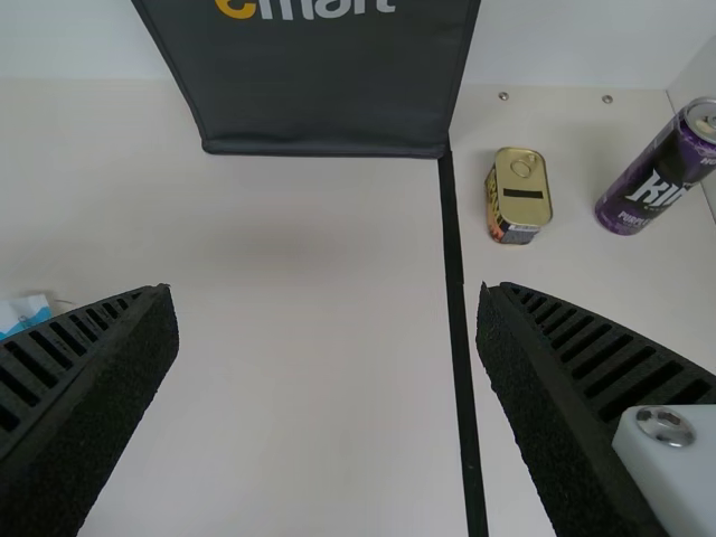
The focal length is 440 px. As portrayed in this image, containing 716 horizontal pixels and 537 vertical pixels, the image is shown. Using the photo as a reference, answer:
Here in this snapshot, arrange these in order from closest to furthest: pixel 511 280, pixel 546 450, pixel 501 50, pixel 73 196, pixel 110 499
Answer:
pixel 546 450
pixel 110 499
pixel 511 280
pixel 73 196
pixel 501 50

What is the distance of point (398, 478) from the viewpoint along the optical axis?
39.3 centimetres

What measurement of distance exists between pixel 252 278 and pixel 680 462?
44.6 cm

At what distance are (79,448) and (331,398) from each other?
0.363 metres

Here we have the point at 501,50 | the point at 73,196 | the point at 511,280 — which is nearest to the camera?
the point at 511,280

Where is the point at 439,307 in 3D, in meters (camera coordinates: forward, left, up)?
(0.463, -0.084, -0.041)

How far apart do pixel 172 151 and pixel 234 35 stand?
0.199 metres

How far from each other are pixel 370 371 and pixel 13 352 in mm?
371

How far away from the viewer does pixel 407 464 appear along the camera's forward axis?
39.8 centimetres

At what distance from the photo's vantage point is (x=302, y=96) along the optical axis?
46.6cm

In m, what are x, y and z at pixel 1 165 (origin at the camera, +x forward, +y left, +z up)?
(0.532, 0.438, 0.126)

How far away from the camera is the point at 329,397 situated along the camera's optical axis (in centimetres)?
42.2

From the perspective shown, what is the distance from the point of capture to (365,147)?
53.2cm

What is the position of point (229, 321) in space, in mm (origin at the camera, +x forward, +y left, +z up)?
(453, 133, -55)

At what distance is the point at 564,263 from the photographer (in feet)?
1.600

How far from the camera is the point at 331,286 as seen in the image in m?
0.471

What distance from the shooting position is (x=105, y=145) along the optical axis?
1.796 ft

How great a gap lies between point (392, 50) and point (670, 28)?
377 millimetres

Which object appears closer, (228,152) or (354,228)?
(354,228)

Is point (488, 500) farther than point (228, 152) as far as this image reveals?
No

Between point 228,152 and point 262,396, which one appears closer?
point 262,396

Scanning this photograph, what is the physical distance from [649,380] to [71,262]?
546 millimetres

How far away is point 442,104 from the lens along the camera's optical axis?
474 millimetres
